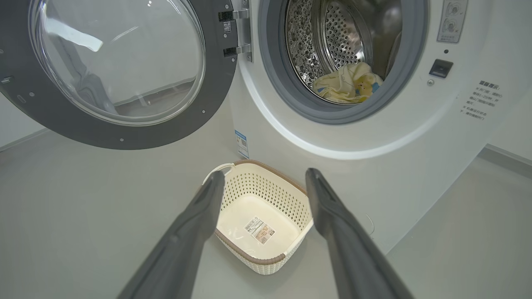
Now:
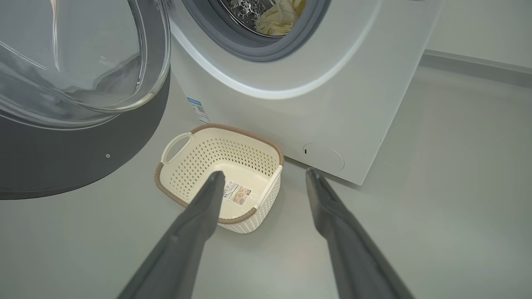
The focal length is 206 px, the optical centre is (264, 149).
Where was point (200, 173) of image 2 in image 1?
[229, 202]
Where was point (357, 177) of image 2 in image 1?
[385, 245]
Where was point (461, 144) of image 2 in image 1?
[488, 234]
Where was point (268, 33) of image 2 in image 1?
[325, 96]
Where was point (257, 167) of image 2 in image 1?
[285, 211]
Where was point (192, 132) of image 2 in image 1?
[234, 163]
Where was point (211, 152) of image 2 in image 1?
[245, 184]
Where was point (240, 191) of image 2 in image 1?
[263, 229]
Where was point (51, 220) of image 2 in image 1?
[79, 212]
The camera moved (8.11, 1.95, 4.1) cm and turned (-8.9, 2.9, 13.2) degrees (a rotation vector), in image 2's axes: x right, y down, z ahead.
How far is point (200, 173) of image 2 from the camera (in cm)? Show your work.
Same point in image 1: (229, 202)
Lens distortion: small
With the camera's turn undone = (229, 202) rotated by (8.9, -2.9, -13.2) degrees = (229, 177)
Shift in x = 229 − 200 = 29 px
Pixels from centre = 229 − 264 = -35 px
Depth = (focal length × move right − pixels from centre × move ahead) / shift = (206 × 8.11 − (-35) × 4.1) / 29 = (1670.66 − (-143.5)) / 29 = 1814.16 / 29 = 62.6 cm
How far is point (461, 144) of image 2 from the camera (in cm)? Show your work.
Same point in image 1: (488, 234)
Lens distortion: too large to triangulate
Estimated depth ≈ 56.6 cm
